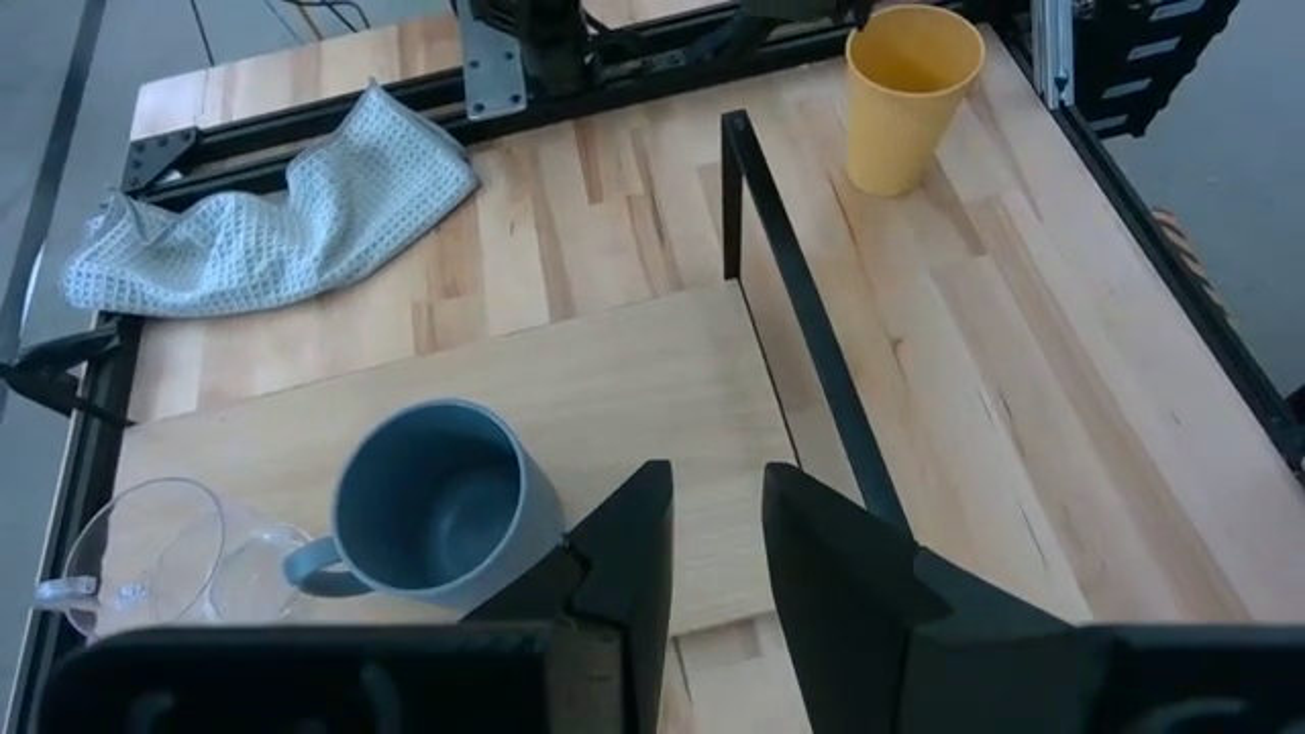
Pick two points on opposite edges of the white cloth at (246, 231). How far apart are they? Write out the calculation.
Actual size ≈ 31.1 cm
Edges: (72, 304), (460, 143)
Apparent size = √((460 - 72)² + (304 - 143)²) = 420 px
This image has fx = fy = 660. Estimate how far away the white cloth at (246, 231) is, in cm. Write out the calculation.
Distance = focal length · actual size / apparent size = 660 · 31.1 / 420 = 48.9 cm
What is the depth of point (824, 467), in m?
0.405
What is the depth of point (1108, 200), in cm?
46.5
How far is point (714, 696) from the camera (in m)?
0.357
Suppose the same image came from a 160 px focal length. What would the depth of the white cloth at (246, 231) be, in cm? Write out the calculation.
Distance = focal length · actual size / apparent size = 160 · 31.1 / 420 = 11.8 cm
